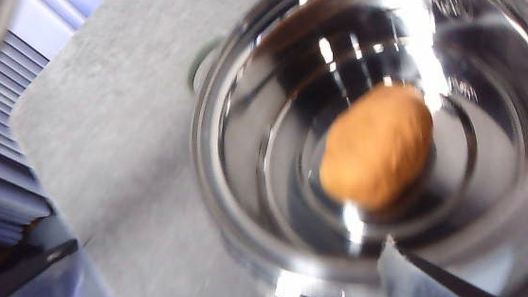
Grasp planning: width of the potato at (x=378, y=146)? Reply in plain English. Something like 8.9 cm.
Estimate how far from the lens the potato at (x=378, y=146) is. Reply in plain English. About 27.6 cm.
